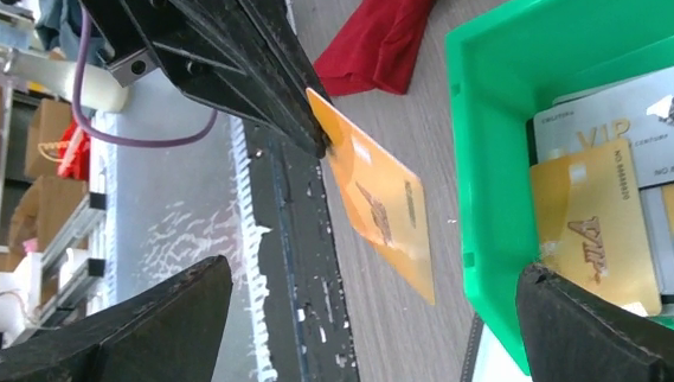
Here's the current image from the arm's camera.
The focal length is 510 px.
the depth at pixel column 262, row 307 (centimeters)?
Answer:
48.4 cm.
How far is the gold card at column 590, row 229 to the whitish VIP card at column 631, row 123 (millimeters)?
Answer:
55 mm.
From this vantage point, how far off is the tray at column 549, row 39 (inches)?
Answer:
10.1 in.
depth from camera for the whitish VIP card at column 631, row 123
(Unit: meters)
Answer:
0.238 m.
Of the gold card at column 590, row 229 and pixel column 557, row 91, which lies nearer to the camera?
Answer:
The gold card at column 590, row 229.
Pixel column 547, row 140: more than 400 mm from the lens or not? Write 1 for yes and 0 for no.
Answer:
0
